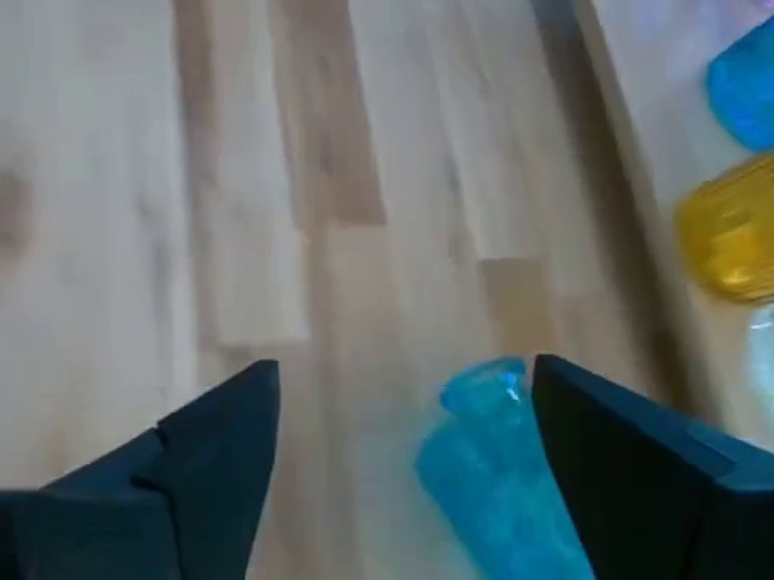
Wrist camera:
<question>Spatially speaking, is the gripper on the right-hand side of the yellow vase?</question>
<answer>No.</answer>
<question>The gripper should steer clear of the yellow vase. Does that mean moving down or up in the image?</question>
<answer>Down.</answer>
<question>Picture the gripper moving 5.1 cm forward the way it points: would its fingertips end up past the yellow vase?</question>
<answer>No.</answer>
